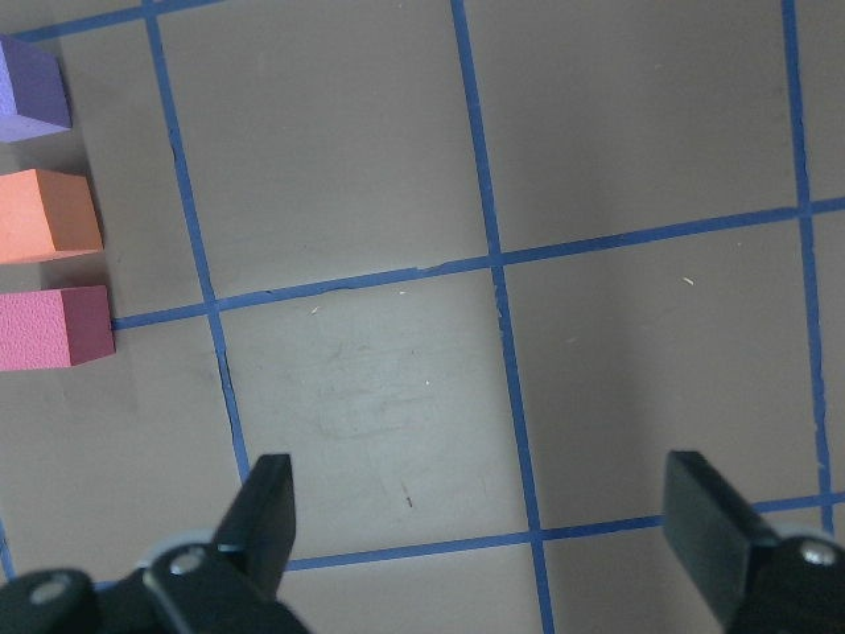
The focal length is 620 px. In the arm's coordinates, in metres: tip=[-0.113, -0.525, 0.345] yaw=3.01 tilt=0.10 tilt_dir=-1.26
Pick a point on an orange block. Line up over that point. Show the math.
Orange block: at (48, 218)
Going straight down, the gripper lands at: (476, 312)
Error right in the image ≈ -0.313 m
Error up in the image ≈ 0.081 m
Image right, in the arm's axes = (cos(yaw), sin(yaw)) = (cos(3.01), sin(3.01)) = (-0.991, 0.131)
Image up, in the arm's axes = (-sin(yaw), cos(yaw)) = (-0.131, -0.991)
Move = error right × image right + error up × image up = -0.313 × (-0.991, 0.131) + 0.081 × (-0.131, -0.991) = (0.300, -0.121) m
Goal = tip + move = (-0.113, -0.525) + (0.300, -0.121) = (0.187, -0.646) m
Length of the move = √(0.300² + (-0.121)²) = 0.323 m
Already lined up (within 0.02 m)? 0.323 ≥ 0.02, so no
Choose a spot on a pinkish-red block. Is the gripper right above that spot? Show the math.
Pinkish-red block: at (50, 329)
Going straight down, the gripper lands at: (476, 312)
Error right in the image ≈ -0.318 m
Error up in the image ≈ -0.002 m
Image right, in the arm's axes = (cos(yaw), sin(yaw)) = (cos(3.01), sin(3.01)) = (-0.991, 0.131)
Image up, in the arm's axes = (-sin(yaw), cos(yaw)) = (-0.131, -0.991)
Move = error right × image right + error up × image up = -0.318 × (-0.991, 0.131) + (-0.002) × (-0.131, -0.991) = (0.315, -0.040) m
Goal = tip + move = (-0.113, -0.525) + (0.315, -0.040) = (0.202, -0.565) m
Length of the move = √(0.315² + (-0.040)²) = 0.318 m
Lined up (within 0.02 m)? 0.318 ≥ 0.02, so no
